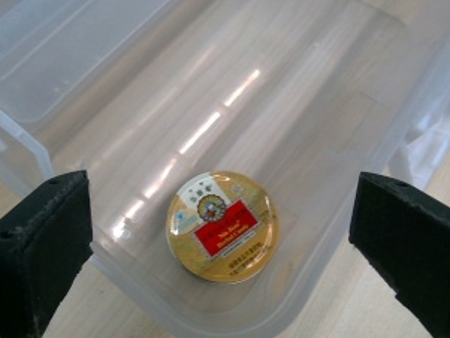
**Compared with the right side of the image, does the left side show less or more of the box located at [147, 85]?**
more

**After flipping this image so top swaps with bottom, is the box located at [147, 85] on the left or right?**
left

